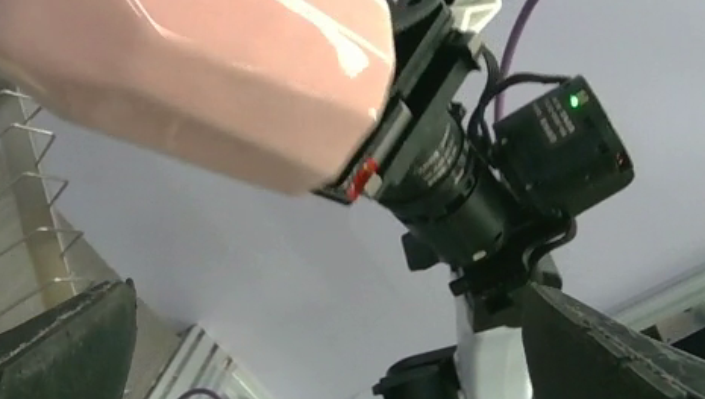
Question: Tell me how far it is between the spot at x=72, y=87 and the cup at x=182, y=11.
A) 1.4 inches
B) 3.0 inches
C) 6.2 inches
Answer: A

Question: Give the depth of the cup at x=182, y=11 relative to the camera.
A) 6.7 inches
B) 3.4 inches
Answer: A

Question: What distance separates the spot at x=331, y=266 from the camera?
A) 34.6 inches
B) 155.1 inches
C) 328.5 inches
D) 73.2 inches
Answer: A

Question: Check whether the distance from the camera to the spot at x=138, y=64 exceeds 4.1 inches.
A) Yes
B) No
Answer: A

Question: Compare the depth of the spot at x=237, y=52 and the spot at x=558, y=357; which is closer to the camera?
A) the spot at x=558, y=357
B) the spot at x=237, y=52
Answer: A

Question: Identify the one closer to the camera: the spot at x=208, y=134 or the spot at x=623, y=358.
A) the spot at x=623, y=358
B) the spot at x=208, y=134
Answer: A

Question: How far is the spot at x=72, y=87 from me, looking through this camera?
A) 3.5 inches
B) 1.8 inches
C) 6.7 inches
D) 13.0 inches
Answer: C

